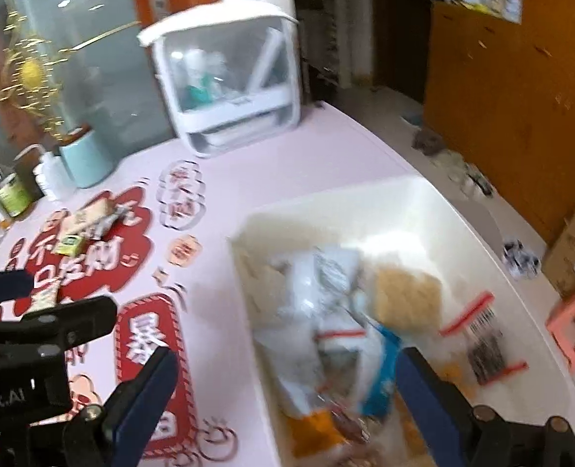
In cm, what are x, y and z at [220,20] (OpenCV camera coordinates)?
(-11.7, -38.4, 43.2)

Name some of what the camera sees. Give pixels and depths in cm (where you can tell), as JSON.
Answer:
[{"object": "teal cup", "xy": [85, 158], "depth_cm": 55.9}, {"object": "white clear-fronted box", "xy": [230, 79]}, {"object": "pale crumbly block", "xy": [405, 292], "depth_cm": 27.2}, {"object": "pink table", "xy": [264, 164], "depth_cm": 55.2}, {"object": "barcode", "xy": [482, 322], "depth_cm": 25.4}, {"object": "white bin", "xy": [417, 219], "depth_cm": 36.9}]

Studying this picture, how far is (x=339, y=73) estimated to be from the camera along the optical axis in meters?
2.784

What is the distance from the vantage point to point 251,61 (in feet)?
1.675

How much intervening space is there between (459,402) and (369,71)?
11.383ft

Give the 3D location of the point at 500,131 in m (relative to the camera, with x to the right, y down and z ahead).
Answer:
(1.232, -0.635, 1.368)

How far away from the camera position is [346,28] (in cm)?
249.6

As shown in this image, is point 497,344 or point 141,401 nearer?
point 141,401

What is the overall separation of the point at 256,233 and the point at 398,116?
243.9cm

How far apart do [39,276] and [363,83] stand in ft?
10.951

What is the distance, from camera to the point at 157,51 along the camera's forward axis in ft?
1.389

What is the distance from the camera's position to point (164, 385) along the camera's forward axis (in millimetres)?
81

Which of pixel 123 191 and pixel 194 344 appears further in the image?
pixel 123 191

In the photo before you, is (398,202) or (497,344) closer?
(497,344)

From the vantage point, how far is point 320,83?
7.831 ft

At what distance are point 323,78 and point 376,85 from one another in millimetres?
878

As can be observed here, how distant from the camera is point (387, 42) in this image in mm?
2547

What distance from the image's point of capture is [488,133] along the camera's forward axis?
1.466m
